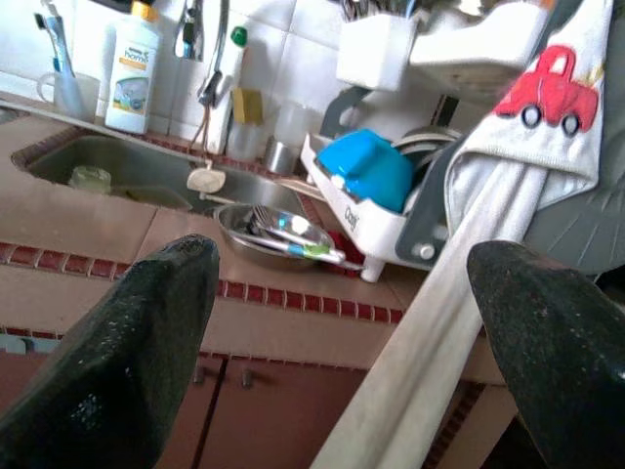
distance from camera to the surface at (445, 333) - 37.8 cm.
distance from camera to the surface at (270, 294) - 36.7 cm.
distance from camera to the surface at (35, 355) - 39.2 cm.
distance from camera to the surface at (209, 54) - 75.5 cm.
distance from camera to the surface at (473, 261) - 10.0 cm.
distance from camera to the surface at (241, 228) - 45.3 cm.
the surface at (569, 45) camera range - 34.4 cm.
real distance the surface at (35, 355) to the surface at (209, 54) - 59.2 cm.
